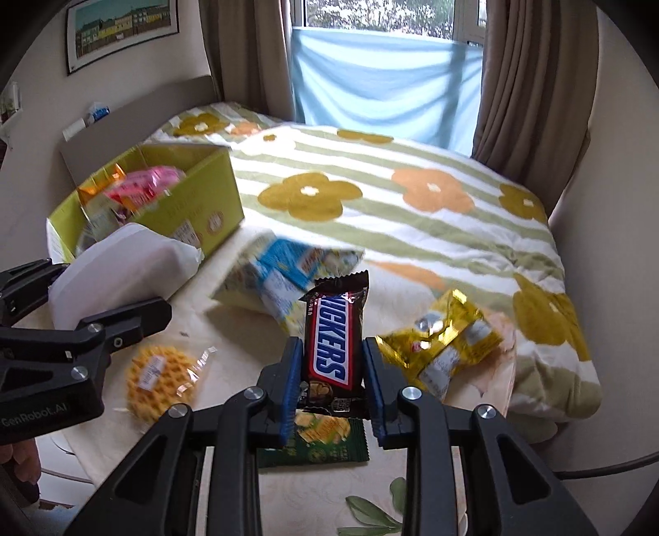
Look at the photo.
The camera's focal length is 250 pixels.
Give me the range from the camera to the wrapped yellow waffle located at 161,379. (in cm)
Seen from the camera, the wrapped yellow waffle located at 161,379 lies at a depth of 18.5 cm.
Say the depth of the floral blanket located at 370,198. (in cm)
The camera is separated from the floral blanket located at 370,198 by 71.2 cm.
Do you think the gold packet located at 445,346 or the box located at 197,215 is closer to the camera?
In the depth comparison of the gold packet located at 445,346 and the box located at 197,215, the closer one is the gold packet.
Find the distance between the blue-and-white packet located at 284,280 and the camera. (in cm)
From the lens, the blue-and-white packet located at 284,280 is about 23.0 cm away.
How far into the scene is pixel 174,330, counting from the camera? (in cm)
The image puts pixel 174,330 at a depth of 24.8 cm.
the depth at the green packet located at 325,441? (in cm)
The green packet located at 325,441 appears at a camera distance of 17.7 cm.
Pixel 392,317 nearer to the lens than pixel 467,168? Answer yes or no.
yes
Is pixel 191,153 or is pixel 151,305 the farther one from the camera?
Of pixel 191,153 and pixel 151,305, the more remote from the camera is pixel 191,153.
